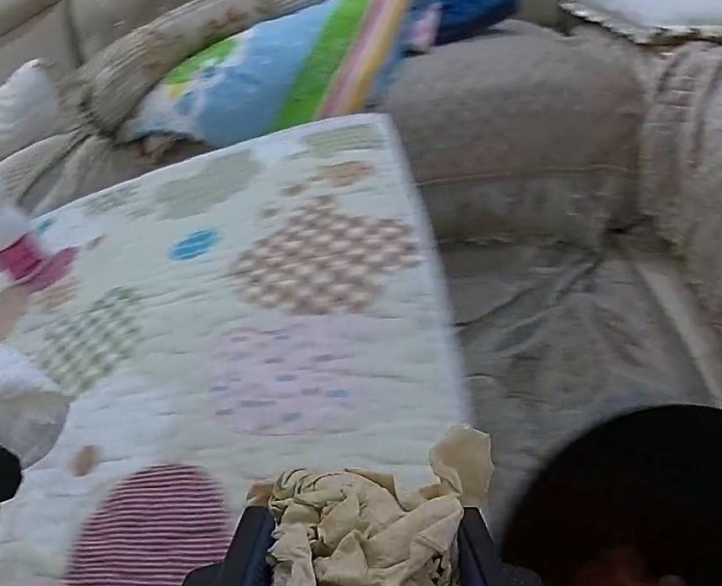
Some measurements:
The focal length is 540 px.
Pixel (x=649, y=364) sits 32.8 in from the camera.
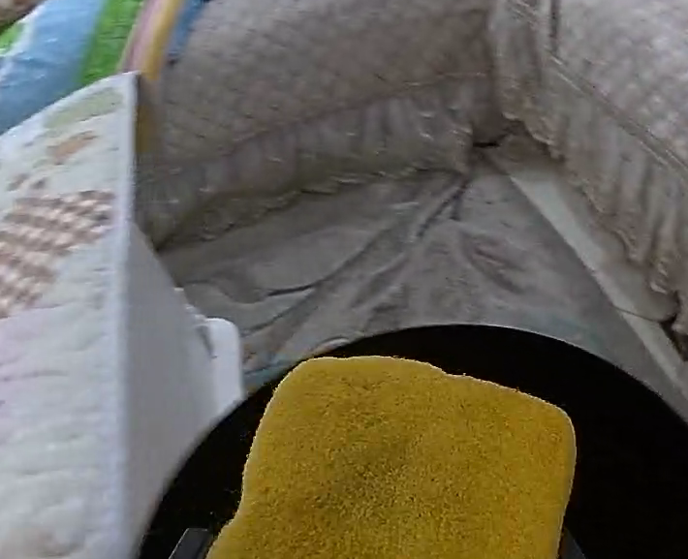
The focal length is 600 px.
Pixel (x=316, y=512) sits 3.8 in from the camera.
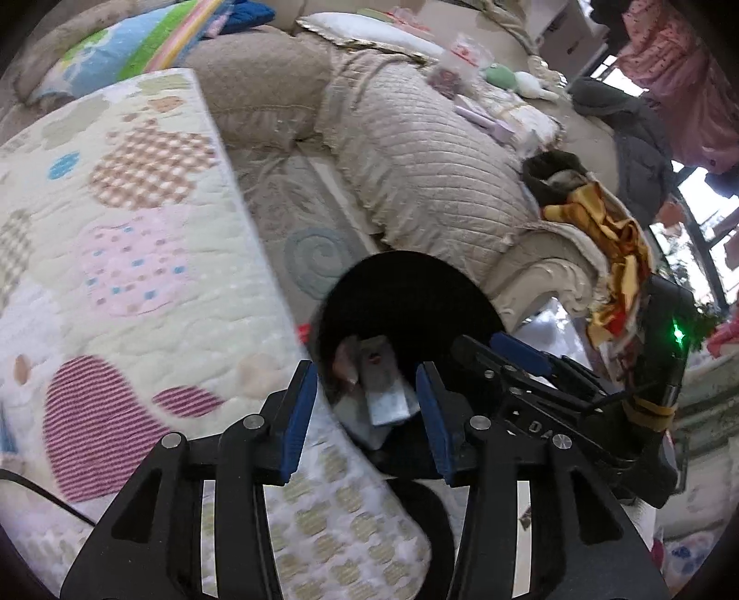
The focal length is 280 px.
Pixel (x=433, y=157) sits 24.9 in from the camera.
